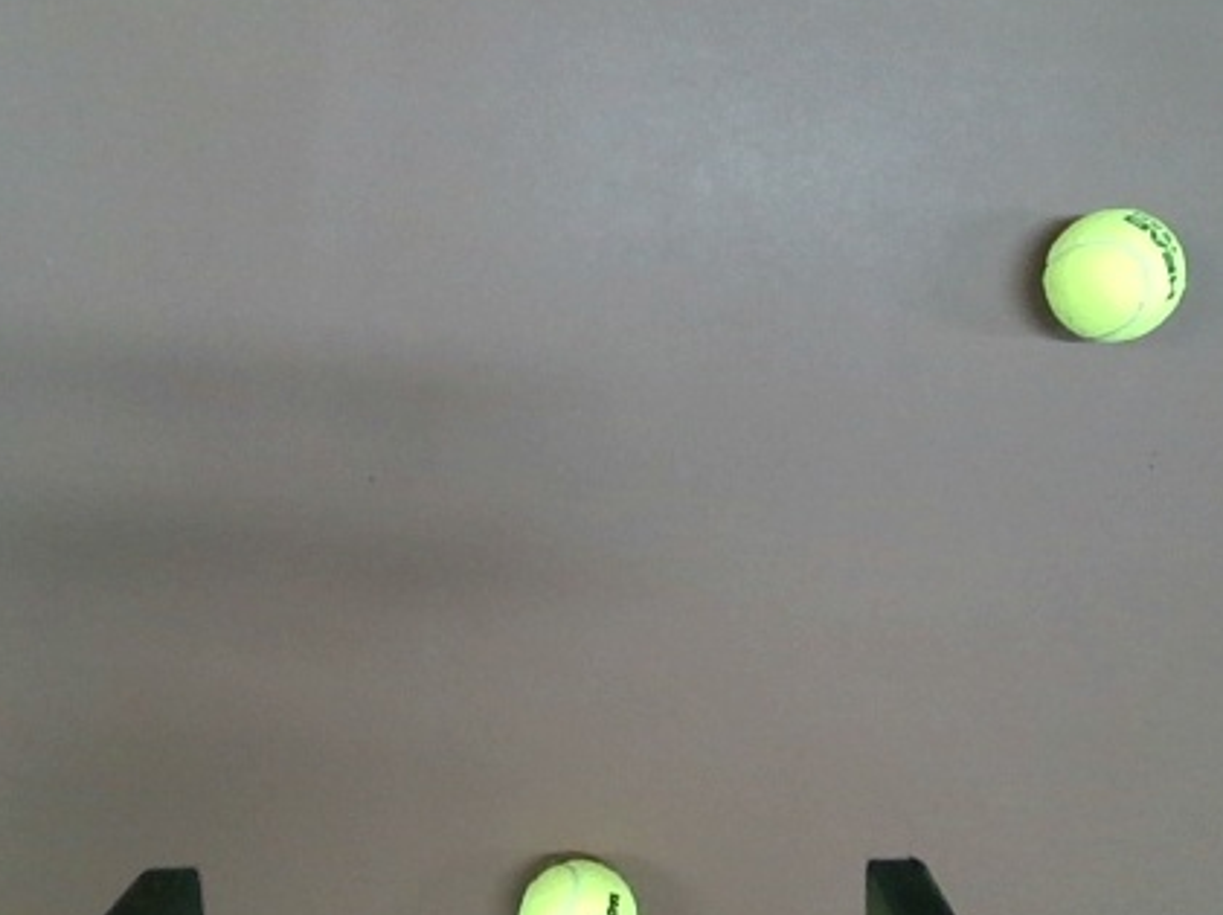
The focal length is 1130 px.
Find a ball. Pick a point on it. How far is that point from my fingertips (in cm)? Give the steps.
Where the fingertips would meet: at (537, 878), depth ≈ 16.4 cm
Ball: at (1116, 259), depth ≈ 55.1 cm
Forward = object depth − fingertip depth = 55.1 − 16.4 = 38.7 cm
Right of the fingertips ≈ 26.0 cm
Down from the fingertips ≈ -16.3 cm
Distance = √(forward² + right² + down²) = √(38.7² + 26.0² + (-16.3)²) = 49.4 cm
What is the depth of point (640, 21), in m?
0.569
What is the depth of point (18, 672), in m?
0.623
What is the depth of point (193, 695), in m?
0.631
